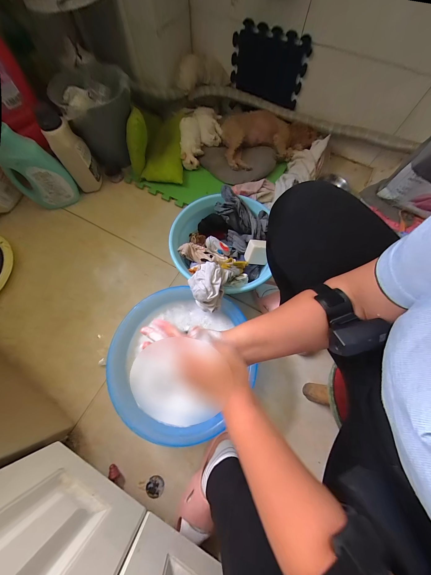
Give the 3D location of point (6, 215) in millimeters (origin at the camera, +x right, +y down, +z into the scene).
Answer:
(-815, -279, 808)

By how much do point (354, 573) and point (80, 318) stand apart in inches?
29.82

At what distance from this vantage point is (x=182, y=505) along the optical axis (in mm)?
479

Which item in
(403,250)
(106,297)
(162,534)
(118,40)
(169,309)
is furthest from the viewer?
(118,40)

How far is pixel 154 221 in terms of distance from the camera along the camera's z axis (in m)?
0.815

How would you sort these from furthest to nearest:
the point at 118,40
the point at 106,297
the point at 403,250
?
the point at 118,40 > the point at 106,297 > the point at 403,250

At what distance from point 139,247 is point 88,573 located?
2.406 ft

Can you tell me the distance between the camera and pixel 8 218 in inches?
31.72

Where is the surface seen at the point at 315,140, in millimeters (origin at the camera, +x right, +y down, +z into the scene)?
(420, -619, 872)

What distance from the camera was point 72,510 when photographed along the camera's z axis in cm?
34.2

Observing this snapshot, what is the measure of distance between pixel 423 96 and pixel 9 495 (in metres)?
1.462

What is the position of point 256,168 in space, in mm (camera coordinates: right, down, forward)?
(181, -524, 915)

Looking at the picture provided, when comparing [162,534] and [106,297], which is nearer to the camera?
[162,534]

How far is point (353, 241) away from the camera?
341mm

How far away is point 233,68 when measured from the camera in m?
0.829

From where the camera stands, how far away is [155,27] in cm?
72.6

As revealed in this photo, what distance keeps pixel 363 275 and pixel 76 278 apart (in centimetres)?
80.7

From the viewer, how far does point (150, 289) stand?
711 mm

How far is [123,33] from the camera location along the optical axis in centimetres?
80.1

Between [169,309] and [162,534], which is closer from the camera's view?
[162,534]

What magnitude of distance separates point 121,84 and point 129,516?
1.202 meters

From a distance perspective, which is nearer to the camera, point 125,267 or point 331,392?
point 331,392

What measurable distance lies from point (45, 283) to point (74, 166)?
43.8cm
